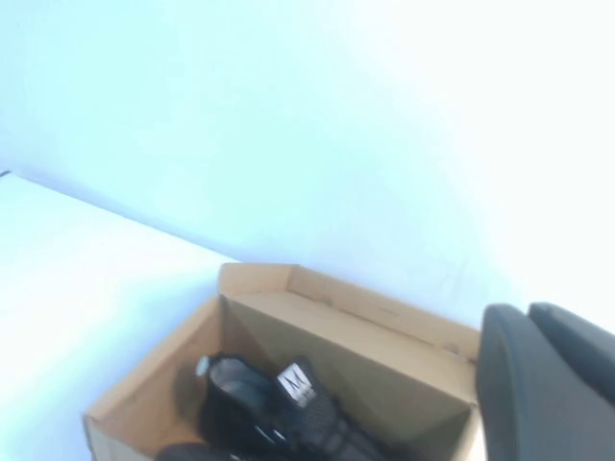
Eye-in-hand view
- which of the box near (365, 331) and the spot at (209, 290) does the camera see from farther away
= spot at (209, 290)
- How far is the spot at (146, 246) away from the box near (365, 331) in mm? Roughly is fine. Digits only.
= 433
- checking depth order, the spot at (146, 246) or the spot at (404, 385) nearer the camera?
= spot at (404, 385)
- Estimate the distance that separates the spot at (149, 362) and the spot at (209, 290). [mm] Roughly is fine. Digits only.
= 292
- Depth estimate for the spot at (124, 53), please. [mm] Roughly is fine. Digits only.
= 836
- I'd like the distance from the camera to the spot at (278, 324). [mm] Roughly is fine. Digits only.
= 656
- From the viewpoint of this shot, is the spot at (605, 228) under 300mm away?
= no
